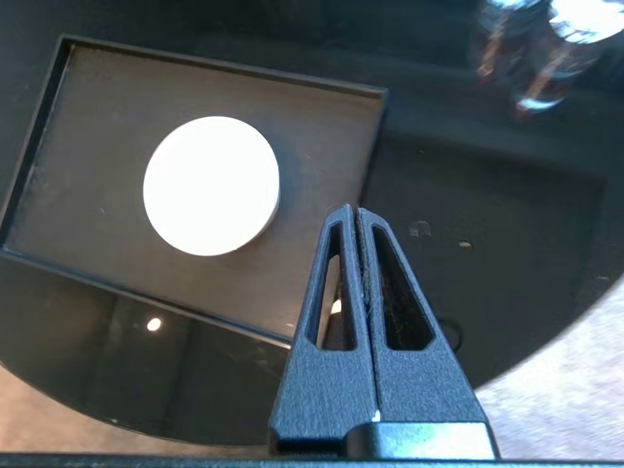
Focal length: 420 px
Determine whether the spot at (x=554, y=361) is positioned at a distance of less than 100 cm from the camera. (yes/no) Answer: Yes
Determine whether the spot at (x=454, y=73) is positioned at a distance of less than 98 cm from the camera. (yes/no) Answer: Yes
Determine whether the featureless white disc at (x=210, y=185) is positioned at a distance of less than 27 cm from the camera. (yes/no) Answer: No
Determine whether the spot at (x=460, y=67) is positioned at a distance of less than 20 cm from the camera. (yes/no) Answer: No
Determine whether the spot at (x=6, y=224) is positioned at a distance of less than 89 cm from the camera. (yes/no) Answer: Yes
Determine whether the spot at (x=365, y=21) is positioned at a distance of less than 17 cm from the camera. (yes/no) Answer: No
